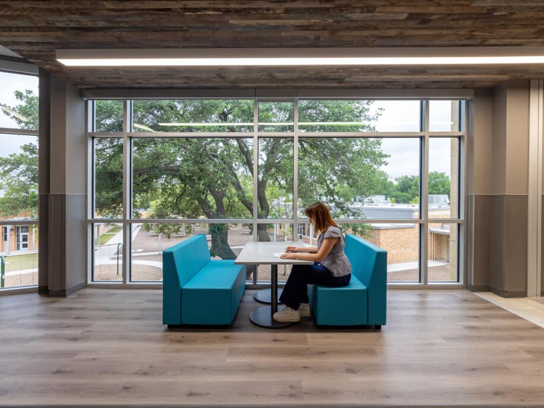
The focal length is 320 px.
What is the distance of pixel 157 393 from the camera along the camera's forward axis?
2.27 meters

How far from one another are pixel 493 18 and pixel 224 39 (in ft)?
8.43

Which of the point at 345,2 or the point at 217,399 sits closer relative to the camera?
the point at 217,399

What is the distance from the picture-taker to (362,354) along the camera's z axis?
2.83m

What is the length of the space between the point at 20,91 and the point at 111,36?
2489 mm

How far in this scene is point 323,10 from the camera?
2.85 metres

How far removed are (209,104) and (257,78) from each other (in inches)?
38.5

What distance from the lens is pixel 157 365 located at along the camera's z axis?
2657 millimetres

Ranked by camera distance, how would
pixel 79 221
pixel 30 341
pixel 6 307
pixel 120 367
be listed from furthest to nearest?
1. pixel 79 221
2. pixel 6 307
3. pixel 30 341
4. pixel 120 367

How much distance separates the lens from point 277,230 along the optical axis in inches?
195

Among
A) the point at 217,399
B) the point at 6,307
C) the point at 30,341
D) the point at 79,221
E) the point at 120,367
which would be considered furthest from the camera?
the point at 79,221

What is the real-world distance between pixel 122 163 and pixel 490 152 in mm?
5606

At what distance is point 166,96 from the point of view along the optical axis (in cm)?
477

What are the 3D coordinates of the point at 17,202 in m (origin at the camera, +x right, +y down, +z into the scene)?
(-3.72, -0.02, 4.72)

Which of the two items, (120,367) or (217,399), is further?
(120,367)

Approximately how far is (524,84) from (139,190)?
5.82 m

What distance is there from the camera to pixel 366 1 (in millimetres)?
2712

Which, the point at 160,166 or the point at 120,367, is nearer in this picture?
the point at 120,367

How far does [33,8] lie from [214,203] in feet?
9.88

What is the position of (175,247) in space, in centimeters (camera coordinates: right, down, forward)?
(-107, 48, 355)

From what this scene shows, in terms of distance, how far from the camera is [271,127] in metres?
4.87

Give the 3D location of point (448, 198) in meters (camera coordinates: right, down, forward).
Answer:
(2.78, -0.09, 5.02)

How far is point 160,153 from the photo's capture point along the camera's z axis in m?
5.03
